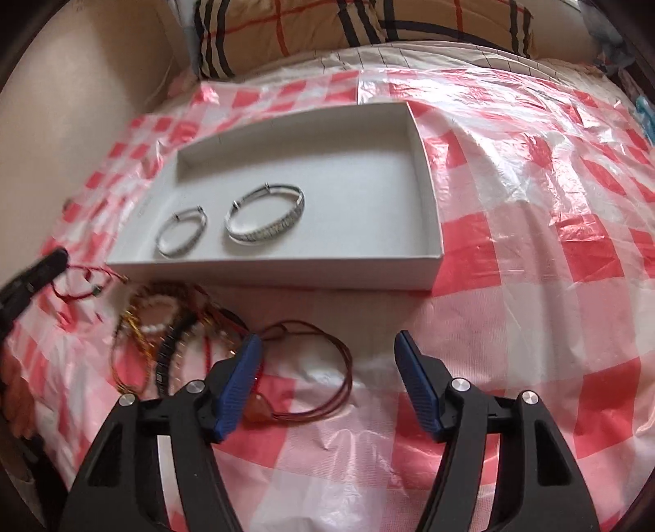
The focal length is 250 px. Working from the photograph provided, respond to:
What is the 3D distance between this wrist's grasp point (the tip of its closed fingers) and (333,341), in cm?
0.9

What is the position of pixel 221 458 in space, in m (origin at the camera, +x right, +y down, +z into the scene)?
(-0.060, 0.103, 0.103)

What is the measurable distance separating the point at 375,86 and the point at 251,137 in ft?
0.800

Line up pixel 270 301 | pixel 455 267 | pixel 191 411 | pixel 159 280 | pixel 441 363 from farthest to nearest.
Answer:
1. pixel 159 280
2. pixel 270 301
3. pixel 455 267
4. pixel 441 363
5. pixel 191 411

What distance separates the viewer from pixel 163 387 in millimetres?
128

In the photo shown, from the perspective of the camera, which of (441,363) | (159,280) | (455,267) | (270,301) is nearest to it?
(441,363)

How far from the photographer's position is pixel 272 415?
0.117 metres

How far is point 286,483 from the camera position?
91mm

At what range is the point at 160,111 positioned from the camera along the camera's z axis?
2.022 ft

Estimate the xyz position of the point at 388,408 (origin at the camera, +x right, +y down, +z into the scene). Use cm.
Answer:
(3.0, 6.8, 11.2)

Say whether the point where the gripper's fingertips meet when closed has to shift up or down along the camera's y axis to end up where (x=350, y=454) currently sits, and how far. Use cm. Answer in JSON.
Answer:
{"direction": "down", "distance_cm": 5.0}

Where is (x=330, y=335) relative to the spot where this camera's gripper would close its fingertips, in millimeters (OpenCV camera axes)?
(0, -2, 11)

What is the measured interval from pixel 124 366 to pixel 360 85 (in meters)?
0.503

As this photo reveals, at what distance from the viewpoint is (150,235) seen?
235mm

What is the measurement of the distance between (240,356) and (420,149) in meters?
0.179

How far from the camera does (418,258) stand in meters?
0.114

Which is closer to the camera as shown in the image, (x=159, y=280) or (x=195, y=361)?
(x=195, y=361)

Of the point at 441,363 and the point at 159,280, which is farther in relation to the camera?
the point at 159,280

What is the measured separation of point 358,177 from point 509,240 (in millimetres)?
129

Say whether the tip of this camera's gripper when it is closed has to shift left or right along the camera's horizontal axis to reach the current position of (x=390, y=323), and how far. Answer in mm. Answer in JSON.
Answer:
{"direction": "right", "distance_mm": 33}

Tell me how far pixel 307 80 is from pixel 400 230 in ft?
1.607

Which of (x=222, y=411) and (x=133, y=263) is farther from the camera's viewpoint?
(x=133, y=263)

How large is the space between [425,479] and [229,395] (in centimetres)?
9.5

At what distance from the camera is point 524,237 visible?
120 mm

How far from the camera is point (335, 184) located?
0.200 meters

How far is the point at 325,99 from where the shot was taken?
0.345 m

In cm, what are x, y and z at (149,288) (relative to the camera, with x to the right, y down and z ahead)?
(-16.0, 1.3, 18.4)
